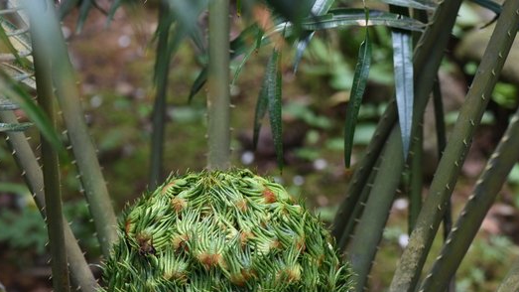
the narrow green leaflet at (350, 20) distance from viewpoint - 114cm
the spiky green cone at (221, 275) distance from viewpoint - 99cm
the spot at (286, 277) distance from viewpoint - 99cm
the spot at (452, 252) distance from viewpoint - 92cm
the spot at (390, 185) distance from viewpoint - 119cm
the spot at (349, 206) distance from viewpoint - 122cm
